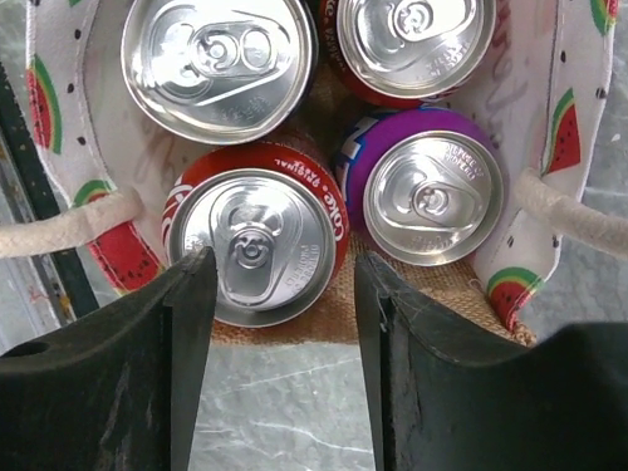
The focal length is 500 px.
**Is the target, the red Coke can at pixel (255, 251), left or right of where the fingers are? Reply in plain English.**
In the photo, the red Coke can at pixel (255, 251) is found to the left of the gripper.

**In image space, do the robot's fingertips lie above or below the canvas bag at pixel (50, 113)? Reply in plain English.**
The robot's fingertips appear below the canvas bag at pixel (50, 113) in the camera image.

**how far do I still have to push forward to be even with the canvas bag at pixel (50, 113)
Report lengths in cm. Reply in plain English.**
The gripper's remaining advance to be level with the canvas bag at pixel (50, 113) is 3.6 cm.

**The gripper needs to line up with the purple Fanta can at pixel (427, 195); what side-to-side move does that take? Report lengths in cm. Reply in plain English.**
Relative to the jaws, the side-to-side position of the purple Fanta can at pixel (427, 195) is 4.9 cm to the right.

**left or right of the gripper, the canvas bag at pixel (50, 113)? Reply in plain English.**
To bring the tool in line with the canvas bag at pixel (50, 113), nudge it left.

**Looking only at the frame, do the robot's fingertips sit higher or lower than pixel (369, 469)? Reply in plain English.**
The robot's fingertips are higher in the frame.

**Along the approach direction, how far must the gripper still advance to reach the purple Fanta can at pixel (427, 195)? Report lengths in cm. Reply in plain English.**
Counting only the direction the gripper points, the purple Fanta can at pixel (427, 195) is ahead of the jaw tips by 3.6 cm.

